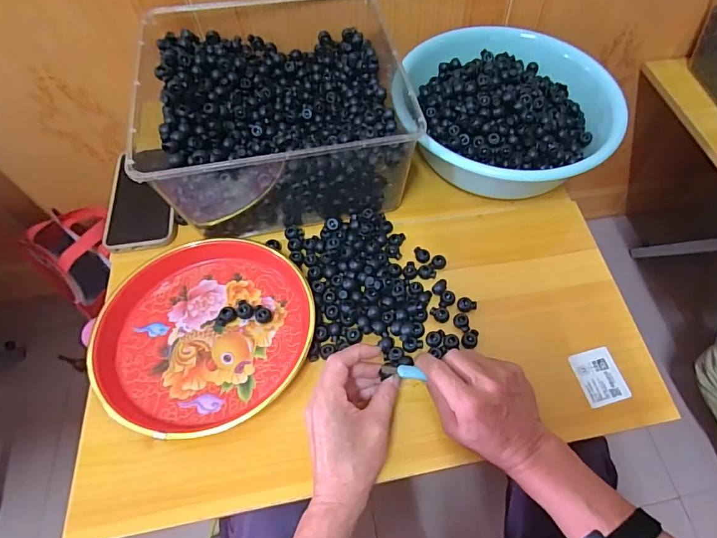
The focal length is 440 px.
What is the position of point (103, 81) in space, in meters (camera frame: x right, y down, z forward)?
(-0.336, -0.252, 0.640)

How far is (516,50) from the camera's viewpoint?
1.957 feet

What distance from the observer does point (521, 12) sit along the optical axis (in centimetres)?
59.8

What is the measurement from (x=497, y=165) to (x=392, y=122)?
14.0cm

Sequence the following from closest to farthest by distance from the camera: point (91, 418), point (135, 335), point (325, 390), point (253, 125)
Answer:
point (325, 390) → point (91, 418) → point (135, 335) → point (253, 125)

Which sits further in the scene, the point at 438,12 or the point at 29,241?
the point at 29,241

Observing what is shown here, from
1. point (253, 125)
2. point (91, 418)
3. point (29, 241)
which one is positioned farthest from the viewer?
point (29, 241)

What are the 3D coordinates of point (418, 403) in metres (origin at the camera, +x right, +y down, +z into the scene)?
(0.065, 0.142, 0.459)

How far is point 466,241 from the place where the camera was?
0.556m

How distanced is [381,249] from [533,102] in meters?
0.266

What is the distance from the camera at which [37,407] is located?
976 mm

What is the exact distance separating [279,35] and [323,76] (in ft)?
0.237

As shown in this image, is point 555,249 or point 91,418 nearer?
point 91,418

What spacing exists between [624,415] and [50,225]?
0.928m

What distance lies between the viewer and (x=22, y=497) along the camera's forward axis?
34.76 inches

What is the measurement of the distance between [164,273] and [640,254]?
39.56 inches

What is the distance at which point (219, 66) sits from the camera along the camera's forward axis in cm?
57.5

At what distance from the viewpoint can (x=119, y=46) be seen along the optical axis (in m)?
0.599

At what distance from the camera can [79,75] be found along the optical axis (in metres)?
0.632

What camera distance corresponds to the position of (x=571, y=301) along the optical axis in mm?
489

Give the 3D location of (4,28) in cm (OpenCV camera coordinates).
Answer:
(-41.2, -28.3, 57.7)

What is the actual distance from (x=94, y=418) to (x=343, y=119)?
43.7 cm

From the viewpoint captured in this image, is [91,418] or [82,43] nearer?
[91,418]
